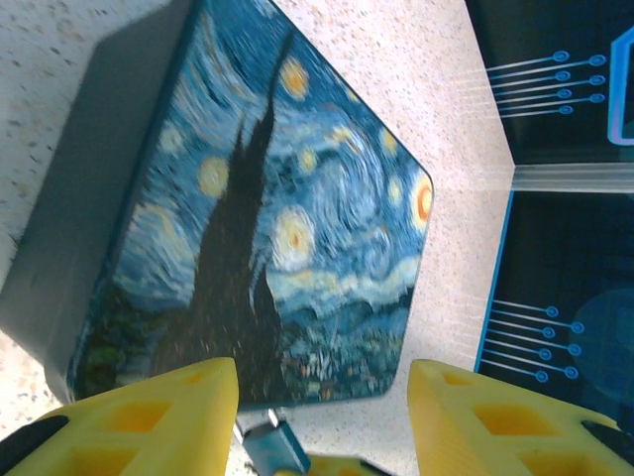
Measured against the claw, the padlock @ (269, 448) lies left.
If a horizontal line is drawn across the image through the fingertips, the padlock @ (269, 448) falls below it.
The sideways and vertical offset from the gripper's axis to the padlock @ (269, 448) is 2.3 cm left and 8.6 cm down.
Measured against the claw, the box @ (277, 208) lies left.
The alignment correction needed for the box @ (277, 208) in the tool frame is 1.5 cm left and 2.3 cm up.
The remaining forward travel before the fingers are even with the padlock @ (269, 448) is 4.0 cm.
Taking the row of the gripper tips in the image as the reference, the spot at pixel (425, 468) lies below it.
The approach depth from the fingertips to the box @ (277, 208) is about 5.1 cm.
